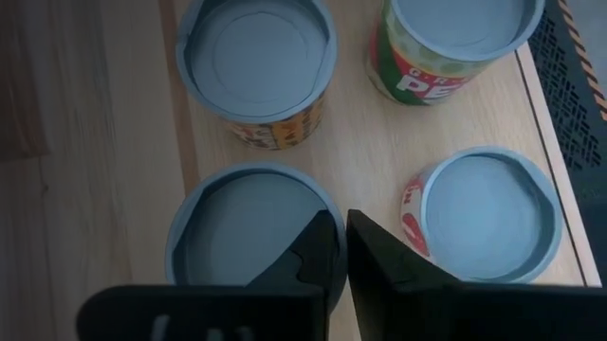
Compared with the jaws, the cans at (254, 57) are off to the left.
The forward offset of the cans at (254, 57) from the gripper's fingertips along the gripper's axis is 0.042 meters.
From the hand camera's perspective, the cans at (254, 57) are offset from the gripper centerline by 0.055 meters up.
